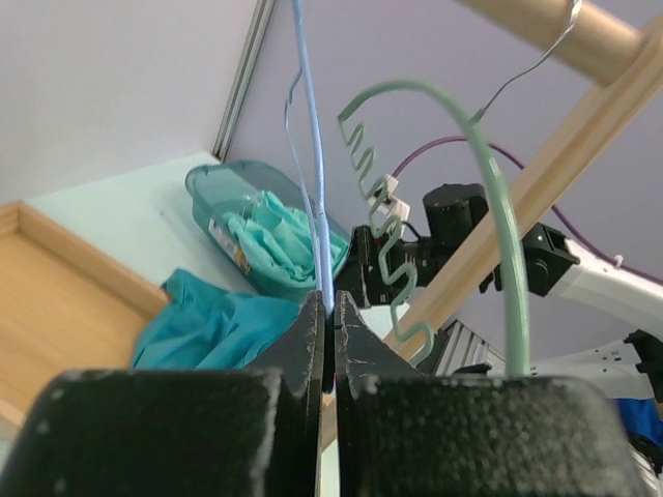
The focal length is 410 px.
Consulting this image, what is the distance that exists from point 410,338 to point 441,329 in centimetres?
64.3

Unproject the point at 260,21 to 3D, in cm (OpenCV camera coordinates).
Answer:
(-16.0, -49.5, 86.2)

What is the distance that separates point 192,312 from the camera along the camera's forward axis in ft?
1.92

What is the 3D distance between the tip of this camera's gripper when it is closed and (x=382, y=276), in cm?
34.9

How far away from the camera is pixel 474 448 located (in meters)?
0.03

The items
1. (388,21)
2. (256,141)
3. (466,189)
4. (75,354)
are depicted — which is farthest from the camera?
(256,141)

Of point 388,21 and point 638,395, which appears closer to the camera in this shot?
point 638,395

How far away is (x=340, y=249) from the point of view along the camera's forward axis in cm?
82.9

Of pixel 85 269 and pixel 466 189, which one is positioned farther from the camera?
pixel 85 269

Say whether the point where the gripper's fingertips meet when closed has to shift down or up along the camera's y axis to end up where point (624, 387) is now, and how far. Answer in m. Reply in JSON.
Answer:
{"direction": "down", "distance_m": 0.153}

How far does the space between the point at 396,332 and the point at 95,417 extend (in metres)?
0.31

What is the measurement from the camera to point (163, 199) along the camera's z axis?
82.2 cm

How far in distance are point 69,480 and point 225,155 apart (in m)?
1.10

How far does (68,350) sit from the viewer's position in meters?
0.52

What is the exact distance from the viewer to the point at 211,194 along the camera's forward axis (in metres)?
0.79

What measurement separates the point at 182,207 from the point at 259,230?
0.22 m

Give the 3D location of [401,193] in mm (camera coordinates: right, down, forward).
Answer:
(147, -130, 900)

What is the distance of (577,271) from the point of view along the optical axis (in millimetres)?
437

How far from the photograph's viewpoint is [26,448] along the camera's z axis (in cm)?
3.1

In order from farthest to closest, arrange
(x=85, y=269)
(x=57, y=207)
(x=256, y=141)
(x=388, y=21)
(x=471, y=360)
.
(x=256, y=141) > (x=471, y=360) > (x=388, y=21) > (x=57, y=207) > (x=85, y=269)

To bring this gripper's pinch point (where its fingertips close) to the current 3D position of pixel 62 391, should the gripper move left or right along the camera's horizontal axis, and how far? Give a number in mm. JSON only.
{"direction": "left", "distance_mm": 21}

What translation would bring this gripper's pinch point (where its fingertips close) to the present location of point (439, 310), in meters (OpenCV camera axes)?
(0.082, 0.027, 0.160)

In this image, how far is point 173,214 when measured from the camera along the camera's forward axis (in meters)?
0.80

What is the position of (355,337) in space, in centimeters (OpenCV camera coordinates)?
(0.5, 2.1, 9.8)

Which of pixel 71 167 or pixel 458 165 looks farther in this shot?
pixel 458 165

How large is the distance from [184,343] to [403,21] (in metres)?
0.69

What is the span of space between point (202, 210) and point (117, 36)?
30.6 cm
